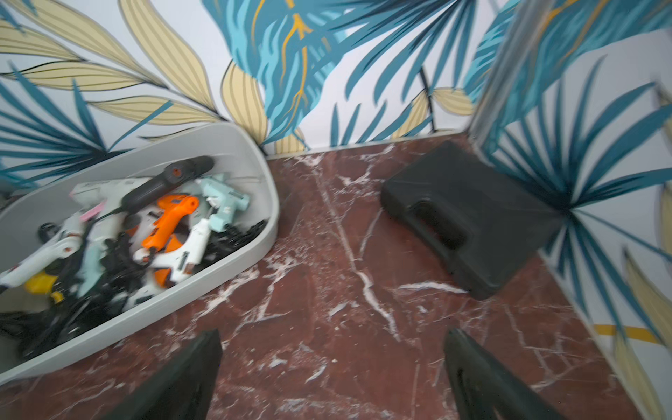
Which way is the black hard case @ [469, 218], left or right of the gripper jaws?
right
How far past the fingertips, in the pointing direction, is the black hard case @ [469, 218]?
approx. 272 mm
